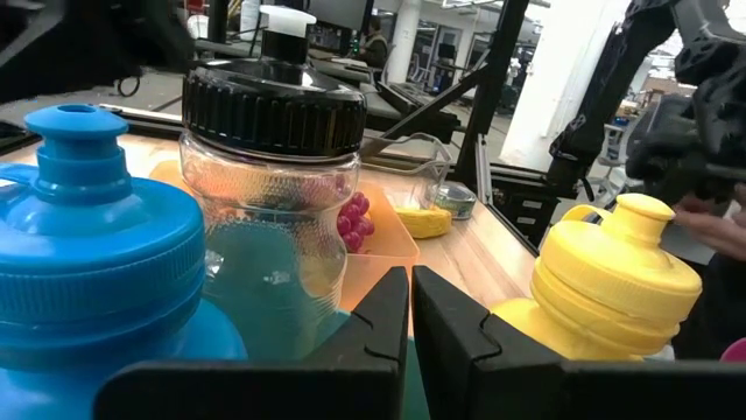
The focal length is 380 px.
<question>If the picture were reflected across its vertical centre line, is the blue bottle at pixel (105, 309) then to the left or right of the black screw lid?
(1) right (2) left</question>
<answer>1</answer>
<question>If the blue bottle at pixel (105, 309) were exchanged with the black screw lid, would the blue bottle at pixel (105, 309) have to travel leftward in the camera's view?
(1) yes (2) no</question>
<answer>2</answer>
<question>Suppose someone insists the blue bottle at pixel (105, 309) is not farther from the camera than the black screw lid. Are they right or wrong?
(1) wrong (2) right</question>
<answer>2</answer>
